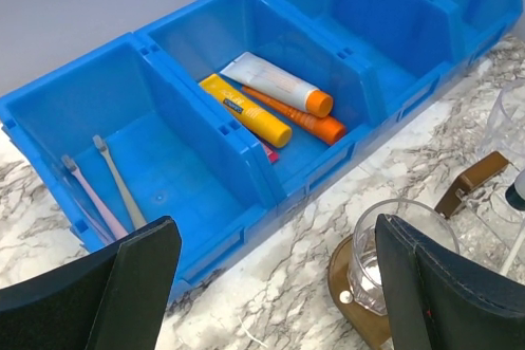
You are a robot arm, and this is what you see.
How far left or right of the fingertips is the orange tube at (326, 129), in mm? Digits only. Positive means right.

45

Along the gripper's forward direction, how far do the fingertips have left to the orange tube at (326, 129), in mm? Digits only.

267

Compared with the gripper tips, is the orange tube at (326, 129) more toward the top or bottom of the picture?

top

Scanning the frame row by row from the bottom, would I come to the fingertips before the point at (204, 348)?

no

